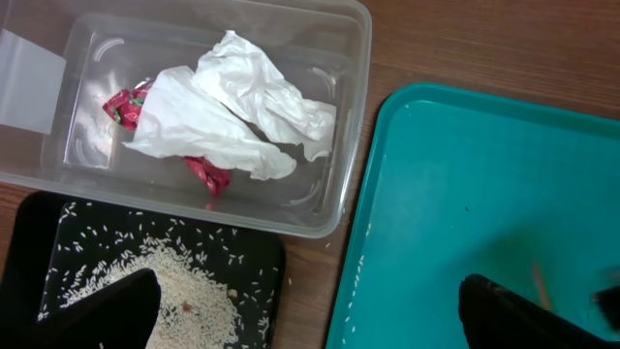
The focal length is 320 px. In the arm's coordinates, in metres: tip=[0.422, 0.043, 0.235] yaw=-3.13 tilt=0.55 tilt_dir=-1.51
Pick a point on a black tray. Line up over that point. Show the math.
Black tray: at (40, 223)
Spot straight below the gripper: (315, 238)
Error right in the picture ≈ -0.298 m
Error up in the picture ≈ 0.000 m
Picture right, in the arm's axes = (cos(yaw), sin(yaw)) = (cos(-3.13), sin(-3.13)) = (-1.000, -0.012)
Picture up, in the arm's axes = (-sin(yaw), cos(yaw)) = (0.012, -1.000)
Move = error right × picture right + error up × picture up = -0.298 × (-1.000, -0.012) + 0.000 × (0.012, -1.000) = (0.298, 0.004) m
Goal = tip + move = (0.422, 0.043) + (0.298, 0.004) = (0.720, 0.047) m
Distance to move = √(0.298² + 0.004²) = 0.298 m
Lined up already (within 0.02 m)? 0.298 ≥ 0.02, so no
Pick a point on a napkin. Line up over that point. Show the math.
Napkin: at (232, 107)
Spot straight below the gripper: (315, 238)
Error right in the picture ≈ -0.084 m
Error up in the picture ≈ 0.120 m
Picture right, in the arm's axes = (cos(yaw), sin(yaw)) = (cos(-3.13), sin(-3.13)) = (-1.000, -0.012)
Picture up, in the arm's axes = (-sin(yaw), cos(yaw)) = (0.012, -1.000)
Move = error right × picture right + error up × picture up = -0.084 × (-1.000, -0.012) + 0.120 × (0.012, -1.000) = (0.085, -0.119) m
Goal = tip + move = (0.422, 0.043) + (0.085, -0.119) = (0.507, -0.076) m
Distance to move = √(0.085² + (-0.119)²) = 0.146 m
Lined up already (within 0.02 m)? 0.146 ≥ 0.02, so no
